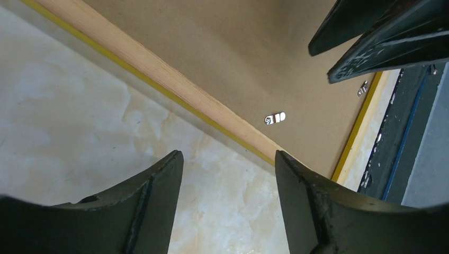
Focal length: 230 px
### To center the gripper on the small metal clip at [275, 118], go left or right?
Right

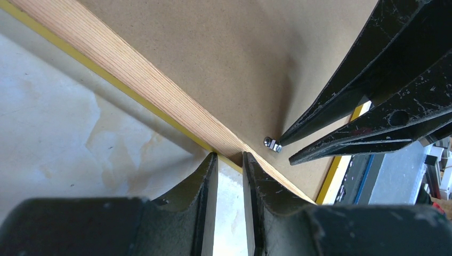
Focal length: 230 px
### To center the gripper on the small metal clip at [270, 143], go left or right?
Right

